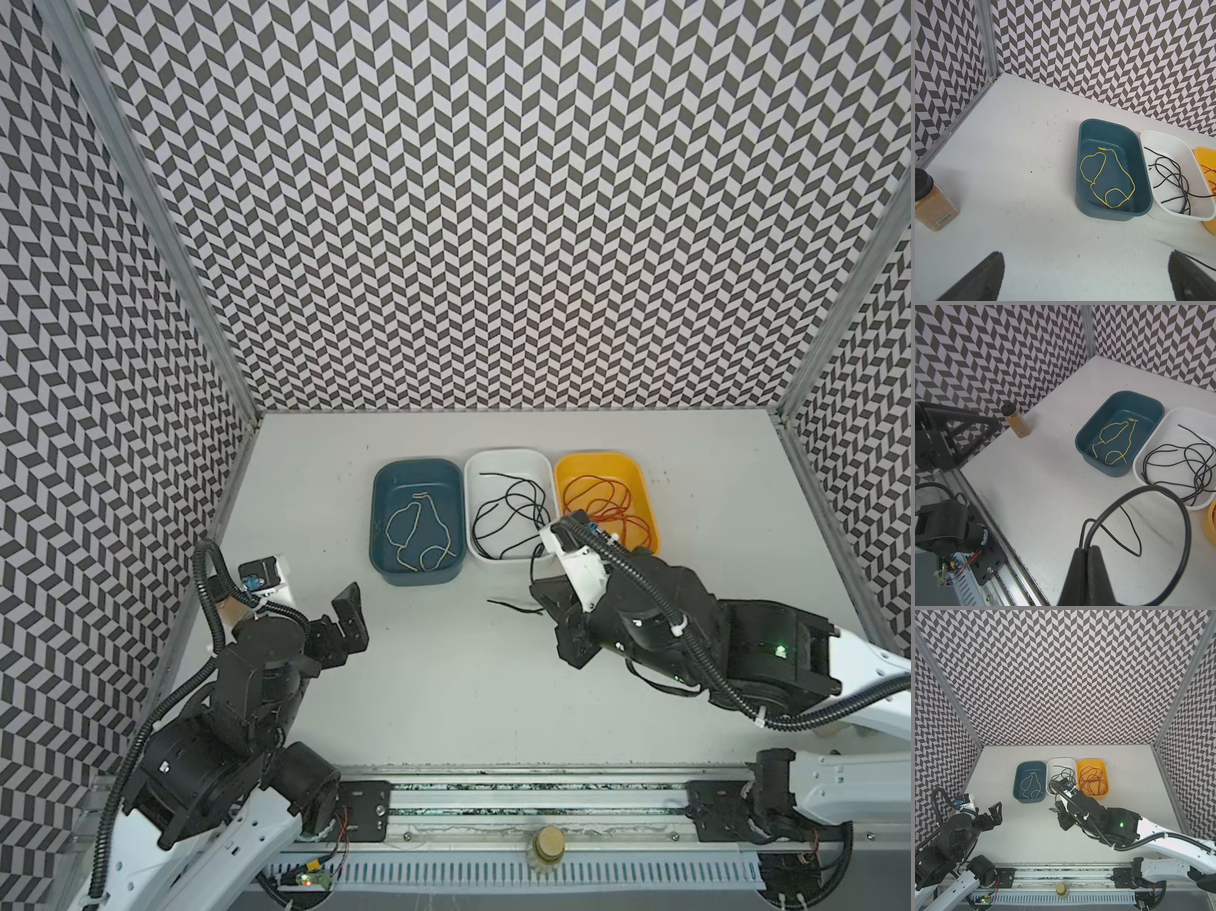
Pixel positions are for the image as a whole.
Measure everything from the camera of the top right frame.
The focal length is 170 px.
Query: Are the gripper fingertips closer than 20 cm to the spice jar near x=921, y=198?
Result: No
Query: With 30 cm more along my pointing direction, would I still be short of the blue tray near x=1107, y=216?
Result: No
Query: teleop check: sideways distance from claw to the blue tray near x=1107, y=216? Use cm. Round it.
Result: right 6
